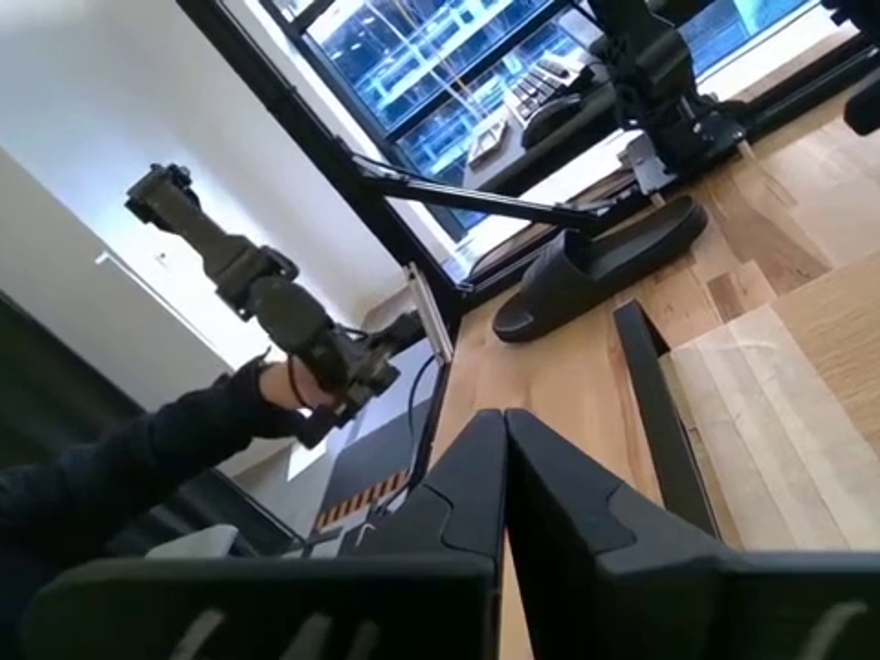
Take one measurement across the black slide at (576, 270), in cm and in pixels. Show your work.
Actual size ≈ 25.5 cm
Endpoints: (495, 318), (693, 202)
Size in pixels = √((693 - 495)² + (318 - 202)²) = 229 px
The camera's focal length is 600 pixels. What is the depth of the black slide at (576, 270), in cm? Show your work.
Depth = focal length · actual size / size in pixels = 600 · 25.5 / 229 = 66.8 cm
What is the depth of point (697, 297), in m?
0.532
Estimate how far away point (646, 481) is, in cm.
41.2
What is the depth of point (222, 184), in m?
3.341
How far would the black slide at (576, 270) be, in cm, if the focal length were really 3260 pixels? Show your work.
Depth = focal length · actual size / size in pixels = 3260 · 25.5 / 229 = 363.0 cm
